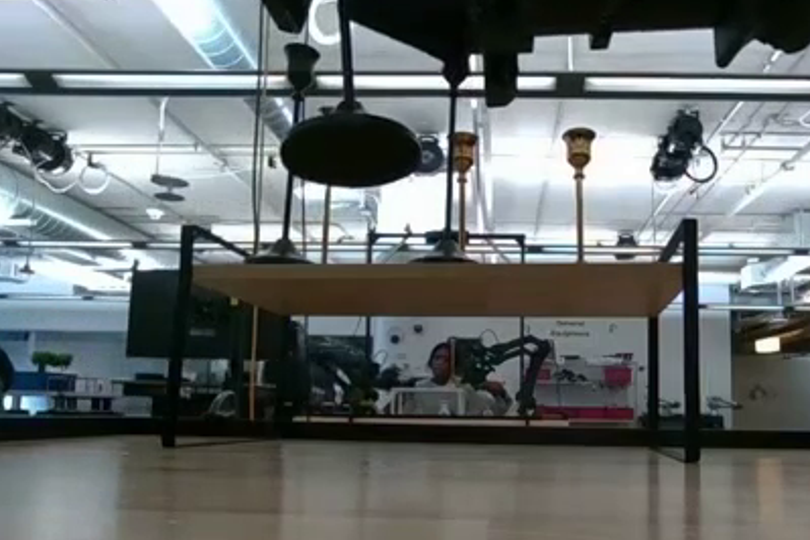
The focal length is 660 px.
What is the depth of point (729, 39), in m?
0.337
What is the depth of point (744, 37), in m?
0.330
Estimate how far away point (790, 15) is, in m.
0.351
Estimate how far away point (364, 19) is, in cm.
36.5
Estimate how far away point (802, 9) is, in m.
0.344
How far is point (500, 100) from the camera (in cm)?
42.0
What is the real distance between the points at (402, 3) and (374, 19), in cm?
1.9
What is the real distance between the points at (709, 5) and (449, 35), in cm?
13.7
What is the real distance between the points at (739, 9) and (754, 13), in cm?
0.7
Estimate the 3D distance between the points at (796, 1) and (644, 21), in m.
0.078
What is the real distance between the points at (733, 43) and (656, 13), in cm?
4.2
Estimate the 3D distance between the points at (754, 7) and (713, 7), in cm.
2.0
